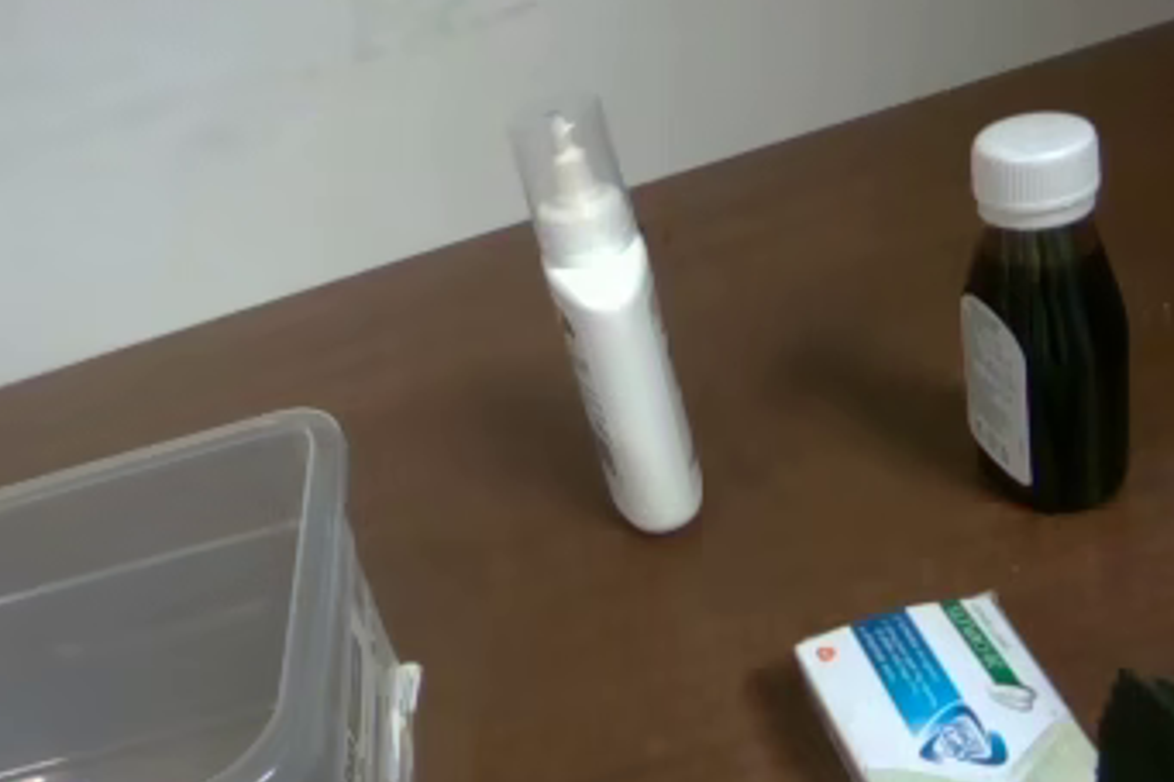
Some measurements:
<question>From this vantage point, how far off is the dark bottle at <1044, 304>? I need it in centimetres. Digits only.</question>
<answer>29.9</answer>
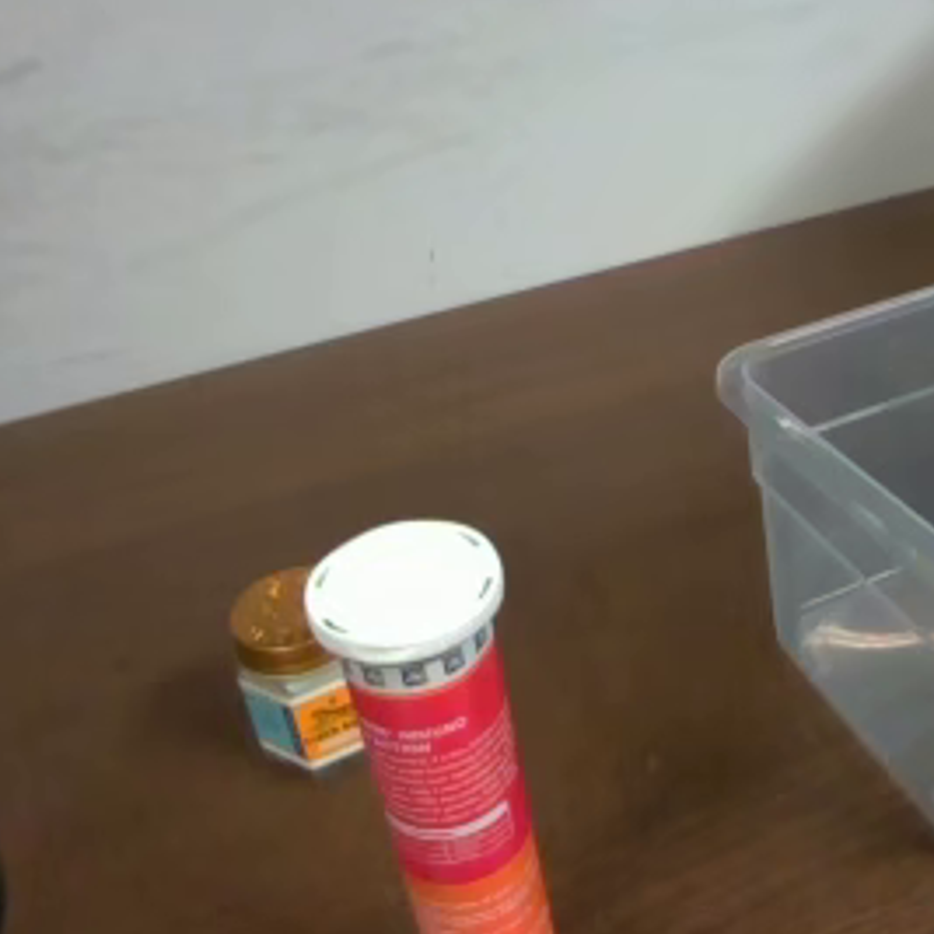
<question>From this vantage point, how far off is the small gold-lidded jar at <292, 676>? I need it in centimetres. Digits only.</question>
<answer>33.0</answer>
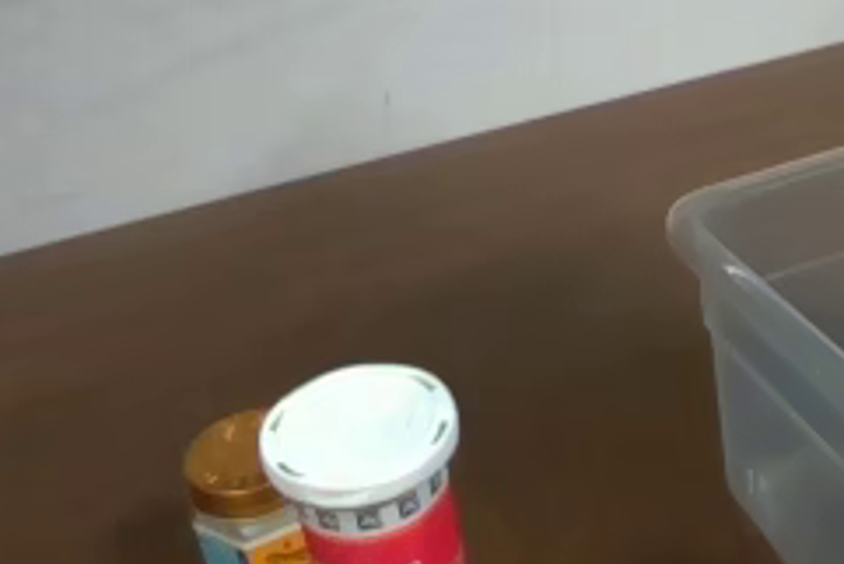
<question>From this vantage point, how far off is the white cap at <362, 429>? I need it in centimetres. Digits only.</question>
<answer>18.4</answer>
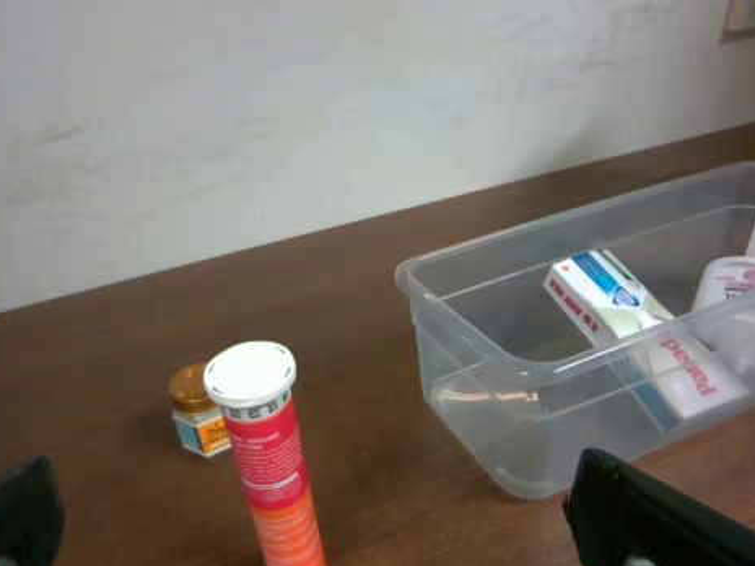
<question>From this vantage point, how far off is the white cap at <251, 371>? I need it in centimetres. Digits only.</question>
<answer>18.4</answer>
